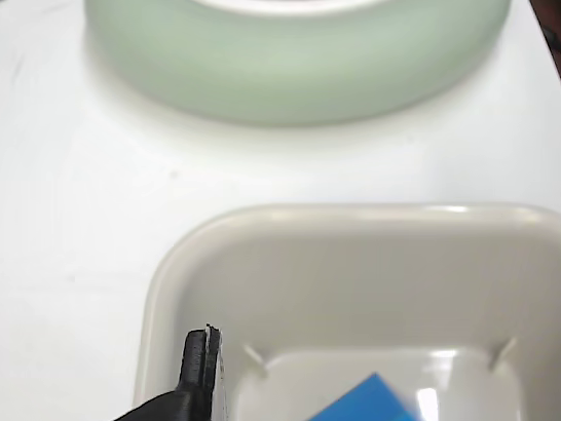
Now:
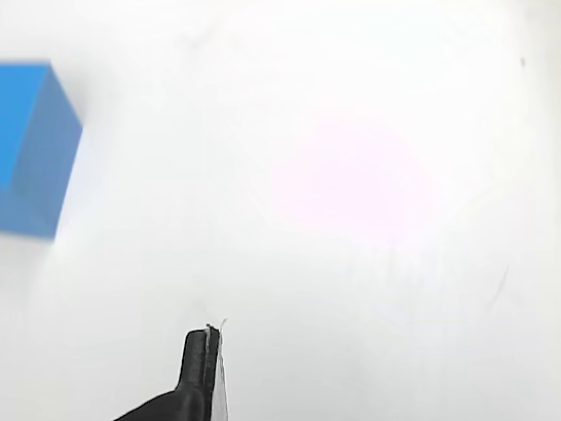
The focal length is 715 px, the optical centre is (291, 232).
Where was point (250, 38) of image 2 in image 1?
out of view
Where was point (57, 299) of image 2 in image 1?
out of view
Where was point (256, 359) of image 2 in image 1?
out of view
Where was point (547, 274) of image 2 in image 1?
out of view
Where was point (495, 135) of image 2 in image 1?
out of view
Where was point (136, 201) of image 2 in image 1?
out of view
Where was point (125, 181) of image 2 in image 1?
out of view
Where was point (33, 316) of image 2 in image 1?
out of view
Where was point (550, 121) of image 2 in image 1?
out of view
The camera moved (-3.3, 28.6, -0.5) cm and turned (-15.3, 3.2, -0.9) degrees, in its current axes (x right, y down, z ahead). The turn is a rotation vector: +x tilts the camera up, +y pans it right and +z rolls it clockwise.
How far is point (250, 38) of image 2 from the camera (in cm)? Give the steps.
Same point in image 1: out of view, so can't triangulate
Depth by eye ≈ 27.3 cm
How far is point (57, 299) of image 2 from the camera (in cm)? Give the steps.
Same point in image 1: out of view, so can't triangulate
Depth by eye ≈ 23.7 cm
